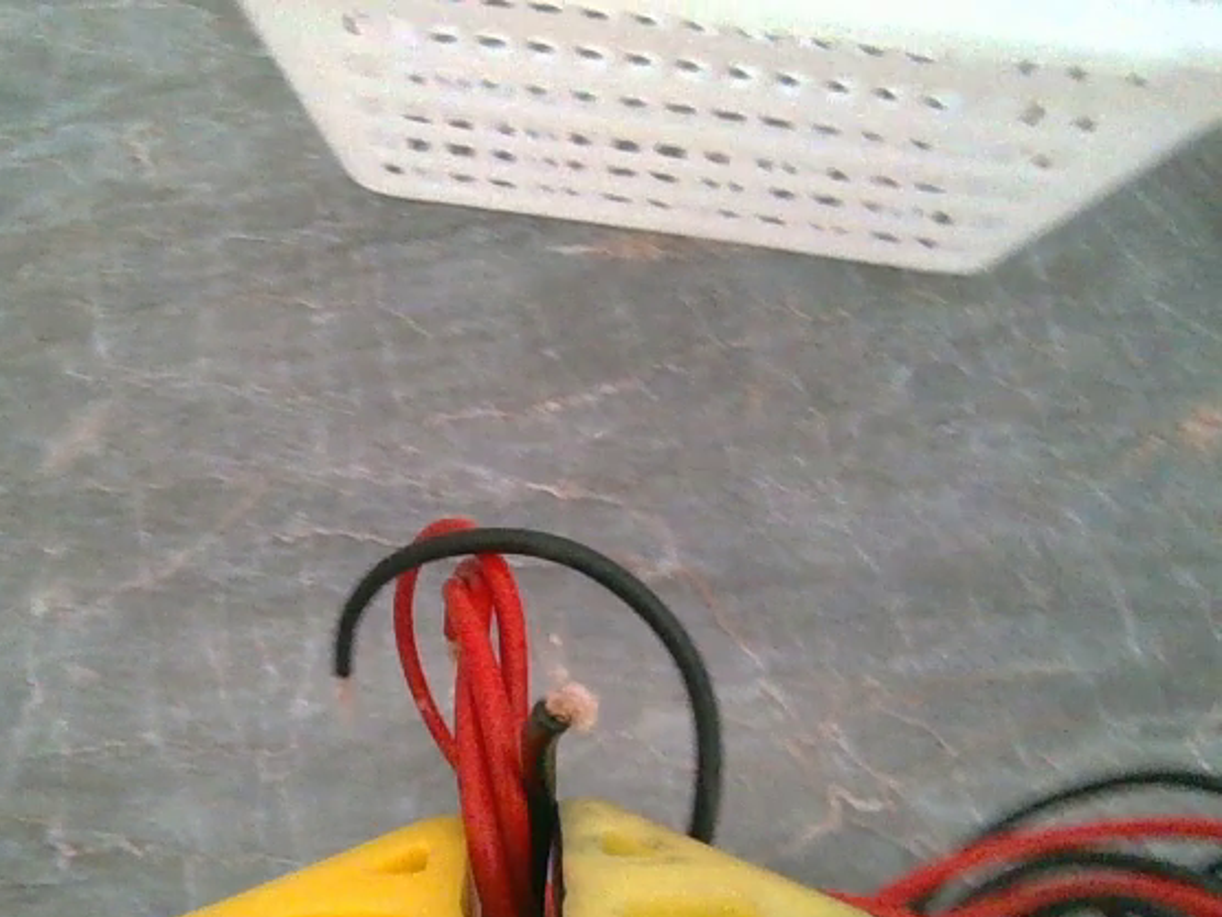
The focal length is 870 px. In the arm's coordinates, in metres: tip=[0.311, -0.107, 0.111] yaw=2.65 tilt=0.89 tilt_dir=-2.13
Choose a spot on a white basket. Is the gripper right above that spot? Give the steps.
White basket: pixel (921, 137)
Going straight down, the gripper lands at: (519, 850)
Offset right in the image ≈ 0.092 m
Offset up in the image ≈ 0.149 m
Image right, in the arm's axes = (cos(yaw), sin(yaw)) = (cos(2.65), sin(2.65)) = (-0.882, 0.472)
Image up, in the arm's axes = (-sin(yaw), cos(yaw)) = (-0.472, -0.882)
Move = offset right × image right + offset up × image up = 0.092 × (-0.882, 0.472) + 0.149 × (-0.472, -0.882) = (-0.151, -0.088) m
Goal = tip + move = (0.311, -0.107) + (-0.151, -0.088) = (0.160, -0.195) m
Distance to move = √((-0.151)² + (-0.088)²) = 0.175 m
Lined up (within 0.02 m)? 0.175 ≥ 0.02, so no
